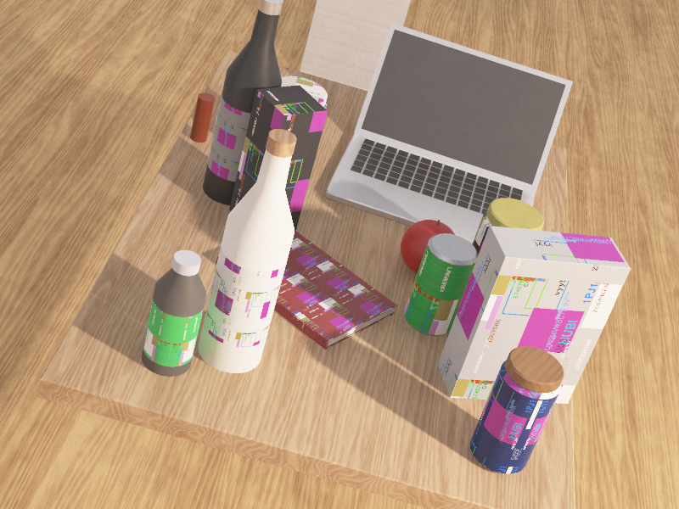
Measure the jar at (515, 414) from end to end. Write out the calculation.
Real size: about 15.0 cm
Opposite edges: (492, 470), (542, 350)
Apparent size = sqrt((542 - 492)^2 + (470 - 350)^2) = 130 px
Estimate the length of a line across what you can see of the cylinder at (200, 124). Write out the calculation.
Real size: about 7.6 cm
Opposite edges: (197, 142), (207, 93)
Apparent size = sqrt((207 - 197)^2 + (142 - 93)^2) = 50 px
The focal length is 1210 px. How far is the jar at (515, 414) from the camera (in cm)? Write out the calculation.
Distance from the camera = focal length * real size / apparent size = 1210 * 15.0 / 130 = 139.6 cm
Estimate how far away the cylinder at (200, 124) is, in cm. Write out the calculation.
Distance from the camera = focal length * real size / apparent size = 1210 * 7.6 / 50 = 183.9 cm
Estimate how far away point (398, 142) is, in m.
1.930
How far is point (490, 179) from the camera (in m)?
1.916
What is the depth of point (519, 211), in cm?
158.4
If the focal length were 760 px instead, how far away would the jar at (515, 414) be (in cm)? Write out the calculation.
Distance from the camera = focal length * real size / apparent size = 760 * 15.0 / 130 = 87.7 cm
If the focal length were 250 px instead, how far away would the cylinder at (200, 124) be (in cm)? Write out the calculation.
Distance from the camera = focal length * real size / apparent size = 250 * 7.6 / 50 = 38.0 cm
